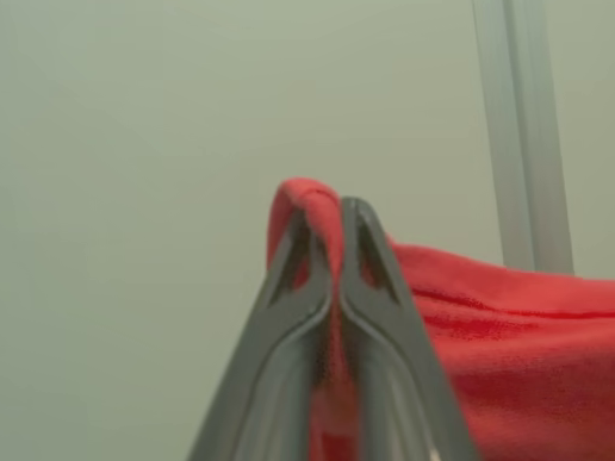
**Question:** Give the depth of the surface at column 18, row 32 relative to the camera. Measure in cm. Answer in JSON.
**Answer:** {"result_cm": 46.3}

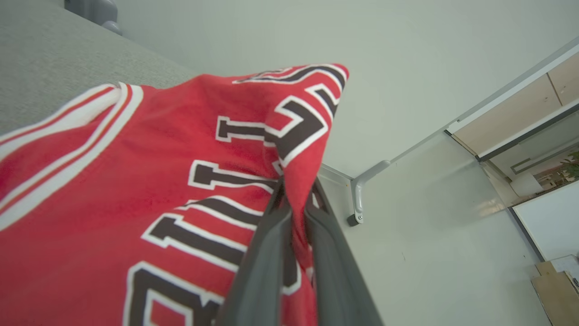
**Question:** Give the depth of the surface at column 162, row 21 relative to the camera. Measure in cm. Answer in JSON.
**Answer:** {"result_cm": 52.1}

